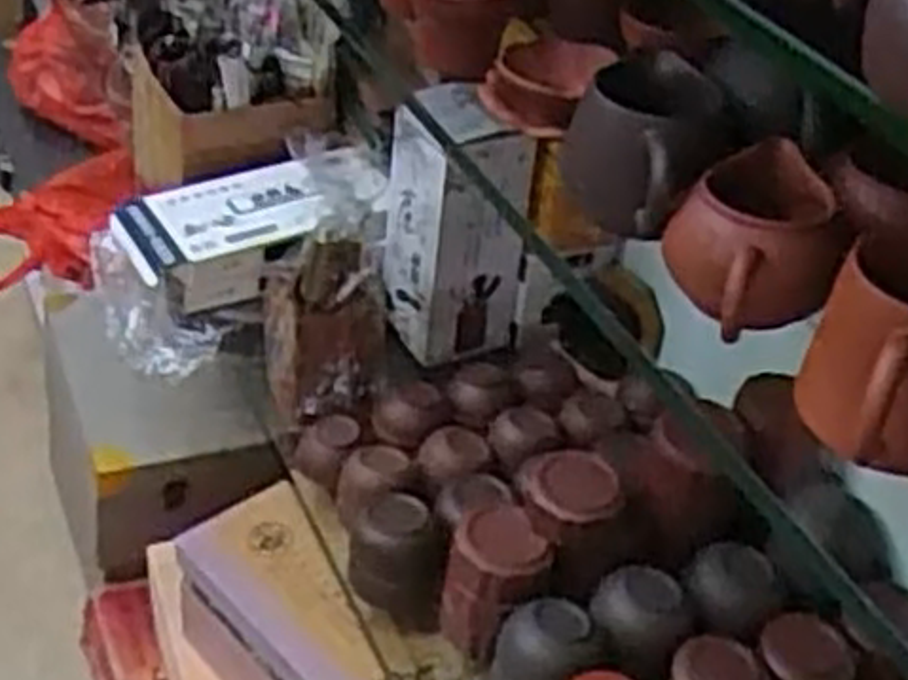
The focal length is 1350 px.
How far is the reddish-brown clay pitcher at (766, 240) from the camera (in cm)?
60.8
